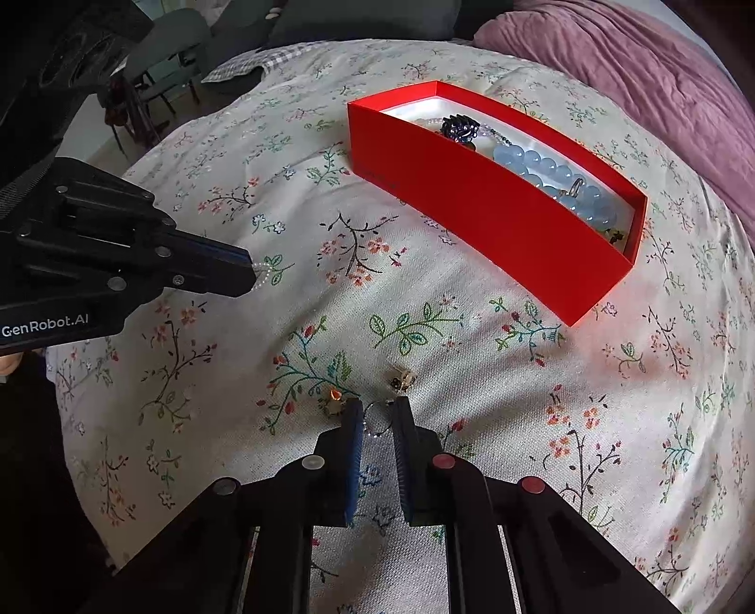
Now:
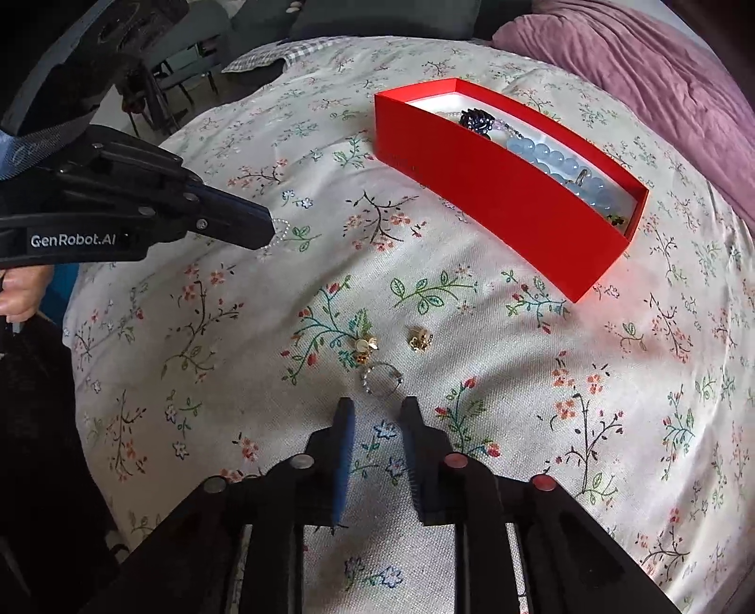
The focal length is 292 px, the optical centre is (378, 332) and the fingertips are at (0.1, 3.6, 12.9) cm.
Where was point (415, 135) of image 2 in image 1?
[393, 147]
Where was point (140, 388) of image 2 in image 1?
[120, 435]
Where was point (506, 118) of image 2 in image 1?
[492, 122]
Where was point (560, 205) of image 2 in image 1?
[553, 221]
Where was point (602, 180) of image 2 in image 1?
[598, 188]
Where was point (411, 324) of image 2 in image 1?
[393, 366]
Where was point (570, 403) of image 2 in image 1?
[564, 440]
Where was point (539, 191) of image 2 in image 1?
[529, 206]
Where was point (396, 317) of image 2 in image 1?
[376, 359]
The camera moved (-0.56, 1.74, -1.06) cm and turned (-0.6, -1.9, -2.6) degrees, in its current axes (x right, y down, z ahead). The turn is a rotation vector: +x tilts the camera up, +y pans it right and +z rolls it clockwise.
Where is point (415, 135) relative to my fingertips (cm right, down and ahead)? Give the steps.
Same point in image 1: (393, 147)
Lens distortion: too large to triangulate
Depth by eye ~ 15.2 cm
Right of the camera ~ 2.3 cm
Down from the camera ~ -12.4 cm
From the fingertips = (right, down, depth) - fingertips = (2.3, -12.4, 15.2) - (0.1, 3.6, 12.9) = (2.2, -16.0, 2.3) cm
Between the fingers? no
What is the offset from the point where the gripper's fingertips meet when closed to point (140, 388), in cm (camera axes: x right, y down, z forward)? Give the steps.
Same point in image 1: (120, 435)
Lens distortion: too large to triangulate
Depth by eye ~ 12.1 cm
Right of the camera ~ -13.4 cm
Down from the camera ~ 3.1 cm
From the fingertips = (right, down, depth) - fingertips = (-13.4, 3.1, 12.1) - (0.1, 3.6, 12.9) = (-13.5, -0.5, -0.8) cm
Between the fingers? no
